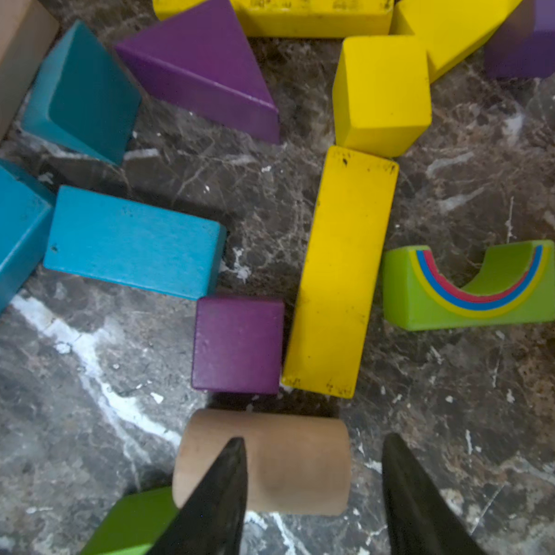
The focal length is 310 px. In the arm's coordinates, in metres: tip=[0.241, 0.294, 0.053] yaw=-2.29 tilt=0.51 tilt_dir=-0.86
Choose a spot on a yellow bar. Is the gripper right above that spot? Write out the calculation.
Yellow bar: pixel (357, 189)
Spot straight below the gripper: (310, 419)
Error right in the image: about 0.018 m
Error up in the image: about 0.083 m
Image right, in the arm's axes = (cos(yaw), sin(yaw)) = (cos(-2.29), sin(-2.29)) = (-0.659, -0.752)
Image up, in the arm's axes = (-sin(yaw), cos(yaw)) = (0.752, -0.659)
Move = error right * image right + error up * image up = 0.018 * (-0.659, -0.752) + 0.083 * (0.752, -0.659) = (0.051, -0.068) m
Goal = tip + move = (0.241, 0.294) + (0.051, -0.068) = (0.292, 0.226) m
Distance to move = sqrt(0.051^2 + (-0.068)^2) = 0.085 m
Lined up (within 0.02 m)? 0.085 >= 0.02, so no
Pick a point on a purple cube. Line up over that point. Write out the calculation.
Purple cube: pixel (239, 324)
Spot straight below the gripper: (310, 419)
Error right in the image: about -0.025 m
Error up in the image: about 0.036 m
Image right, in the arm's axes = (cos(yaw), sin(yaw)) = (cos(-2.29), sin(-2.29)) = (-0.659, -0.752)
Image up, in the arm's axes = (-sin(yaw), cos(yaw)) = (0.752, -0.659)
Move = error right * image right + error up * image up = -0.025 * (-0.659, -0.752) + 0.036 * (0.752, -0.659) = (0.044, -0.005) m
Goal = tip + move = (0.241, 0.294) + (0.044, -0.005) = (0.285, 0.289) m
Distance to move = sqrt(0.044^2 + (-0.005)^2) = 0.044 m
Lined up already (within 0.02 m)? 0.044 >= 0.02, so no
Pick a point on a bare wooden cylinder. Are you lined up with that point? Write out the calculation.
Bare wooden cylinder: pixel (298, 447)
Spot straight below the gripper: (310, 419)
Error right in the image: about -0.005 m
Error up in the image: about -0.007 m
Image right, in the arm's axes = (cos(yaw), sin(yaw)) = (cos(-2.29), sin(-2.29)) = (-0.659, -0.752)
Image up, in the arm's axes = (-sin(yaw), cos(yaw)) = (0.752, -0.659)
Move = error right * image right + error up * image up = -0.005 * (-0.659, -0.752) + (-0.007) * (0.752, -0.659) = (-0.002, 0.008) m
Goal = tip + move = (0.241, 0.294) + (-0.002, 0.008) = (0.239, 0.302) m
Distance to move = sqrt((-0.002)^2 + 0.008^2) = 0.008 m
Lined up (within 0.02 m)? 0.008 < 0.02, so yes
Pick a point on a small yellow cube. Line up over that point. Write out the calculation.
Small yellow cube: pixel (381, 82)
Spot straight below the gripper: (310, 419)
Error right in the image: about 0.023 m
Error up in the image: about 0.115 m
Image right, in the arm's axes = (cos(yaw), sin(yaw)) = (cos(-2.29), sin(-2.29)) = (-0.659, -0.752)
Image up, in the arm's axes = (-sin(yaw), cos(yaw)) = (0.752, -0.659)
Move = error right * image right + error up * image up = 0.023 * (-0.659, -0.752) + 0.115 * (0.752, -0.659) = (0.071, -0.093) m
Goal = tip + move = (0.241, 0.294) + (0.071, -0.093) = (0.312, 0.201) m
Distance to move = sqrt(0.071^2 + (-0.093)^2) = 0.117 m
Lined up already (within 0.02 m)? 0.117 >= 0.02, so no
